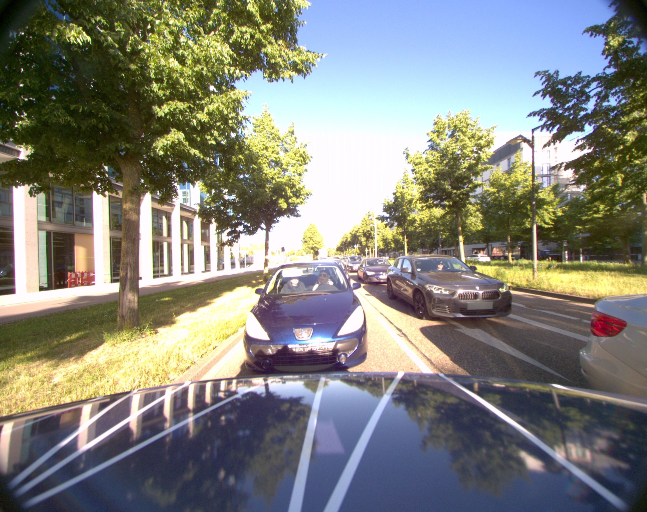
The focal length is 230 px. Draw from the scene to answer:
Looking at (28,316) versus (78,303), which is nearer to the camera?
(28,316)

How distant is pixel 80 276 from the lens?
1493 cm

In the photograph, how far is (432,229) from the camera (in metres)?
41.9

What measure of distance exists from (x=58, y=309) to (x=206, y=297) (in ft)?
15.5

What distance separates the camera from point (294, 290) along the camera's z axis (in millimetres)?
4577

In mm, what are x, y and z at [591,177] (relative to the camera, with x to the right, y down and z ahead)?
(8217, -2498, 6987)

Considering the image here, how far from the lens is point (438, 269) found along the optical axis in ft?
21.8

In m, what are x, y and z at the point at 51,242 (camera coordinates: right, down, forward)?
(-17.97, -1.08, 14.94)

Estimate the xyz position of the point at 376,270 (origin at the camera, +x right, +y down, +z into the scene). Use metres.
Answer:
(2.70, 0.62, 11.98)

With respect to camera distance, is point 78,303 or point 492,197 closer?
point 78,303

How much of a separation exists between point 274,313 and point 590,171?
10471 millimetres

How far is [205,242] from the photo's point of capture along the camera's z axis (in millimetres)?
30944

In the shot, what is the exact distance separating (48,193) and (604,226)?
41.9 m

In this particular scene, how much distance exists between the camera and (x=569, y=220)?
3107 cm

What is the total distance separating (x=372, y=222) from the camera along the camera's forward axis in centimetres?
4244

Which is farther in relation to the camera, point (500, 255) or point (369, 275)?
point (500, 255)

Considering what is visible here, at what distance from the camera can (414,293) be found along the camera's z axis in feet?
18.3

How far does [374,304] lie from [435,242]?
2389 inches

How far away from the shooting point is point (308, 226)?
54.1 m

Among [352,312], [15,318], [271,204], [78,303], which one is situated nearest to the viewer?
[352,312]

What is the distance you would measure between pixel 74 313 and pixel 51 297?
5.32 meters

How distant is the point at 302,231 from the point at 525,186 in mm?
39189

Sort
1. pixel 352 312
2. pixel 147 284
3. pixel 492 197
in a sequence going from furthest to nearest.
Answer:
pixel 492 197, pixel 147 284, pixel 352 312
